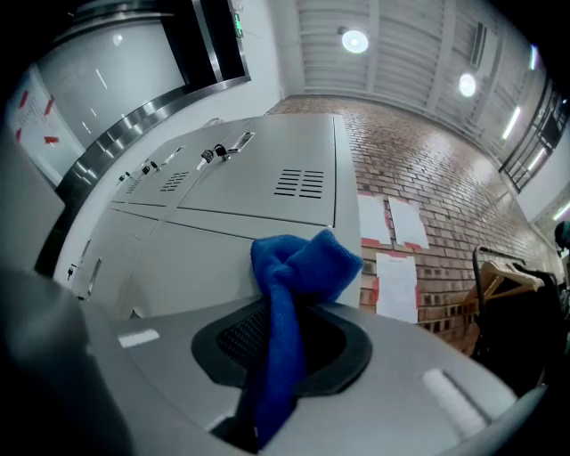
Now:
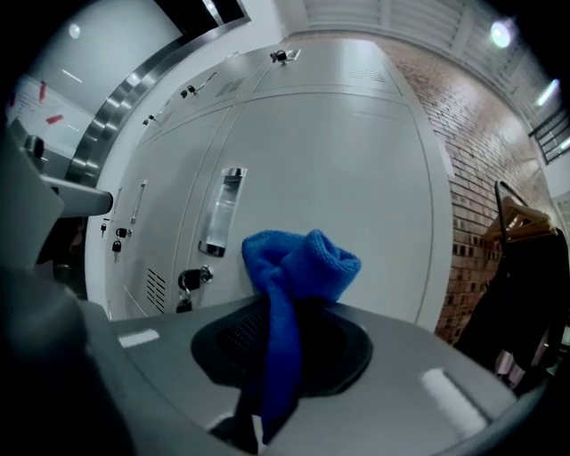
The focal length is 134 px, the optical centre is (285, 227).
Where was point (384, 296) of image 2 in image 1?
out of view
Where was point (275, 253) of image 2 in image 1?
moved
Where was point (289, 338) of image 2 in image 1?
on the gripper
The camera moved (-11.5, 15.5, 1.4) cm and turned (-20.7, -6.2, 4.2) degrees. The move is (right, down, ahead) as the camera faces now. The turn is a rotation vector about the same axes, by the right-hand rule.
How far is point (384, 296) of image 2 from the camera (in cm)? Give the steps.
In image 1: out of view, so can't triangulate
Depth by eye ≈ 9.3 cm
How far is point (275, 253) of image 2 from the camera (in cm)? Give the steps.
In image 1: it moved, so can't triangulate
Depth by eye ≈ 11.0 cm
